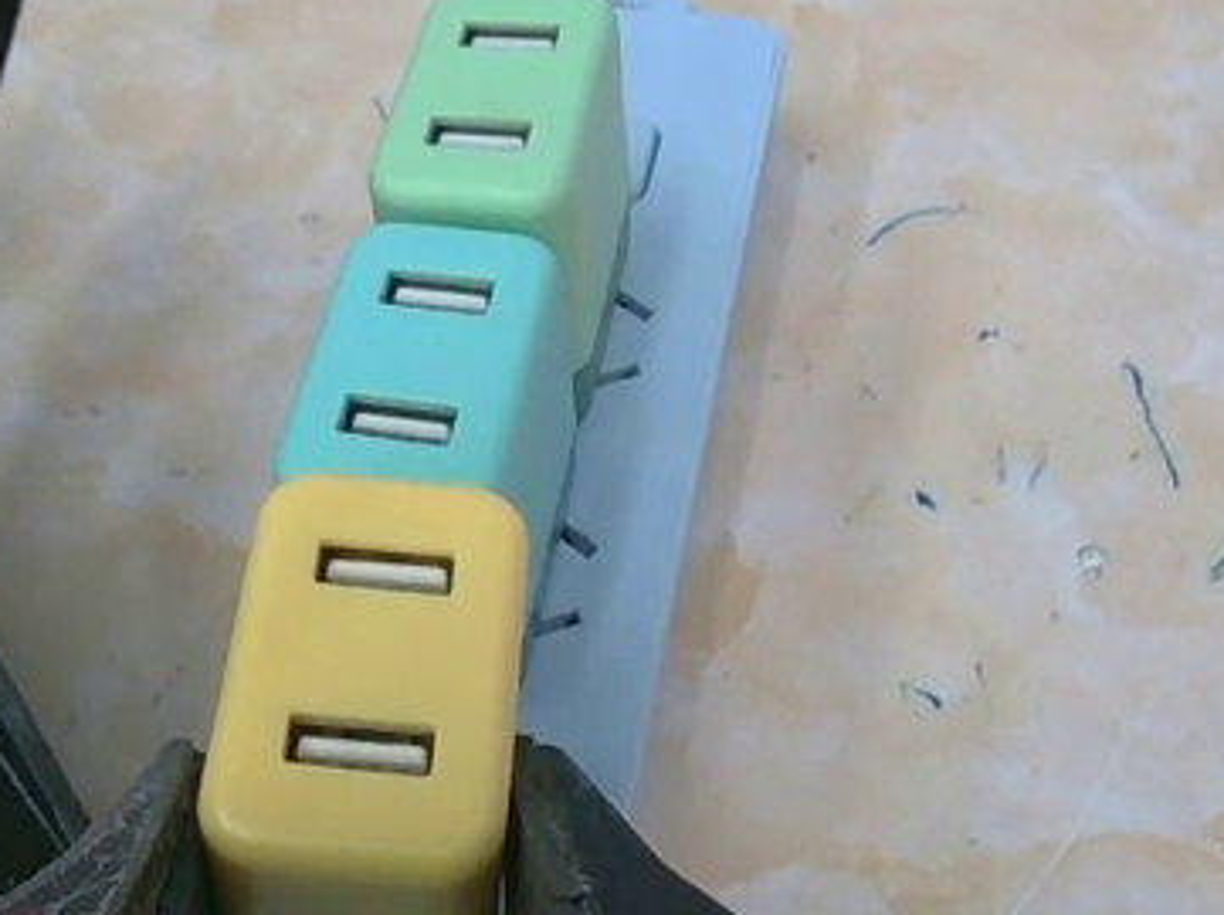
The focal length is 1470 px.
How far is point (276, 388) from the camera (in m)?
0.256
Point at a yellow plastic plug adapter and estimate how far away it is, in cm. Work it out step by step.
Position in the image: (354, 781)
Opposite edges: (216, 733), (510, 760)
Size in pixels = sqrt((510 - 216)^2 + (760 - 733)^2) = 295 px
True size ≈ 2.5 cm
Distance from the camera = focal length * true size / size in pixels = 1470 * 2.5 / 295 = 12.5 cm
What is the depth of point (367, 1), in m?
0.307
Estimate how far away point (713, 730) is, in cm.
21.4
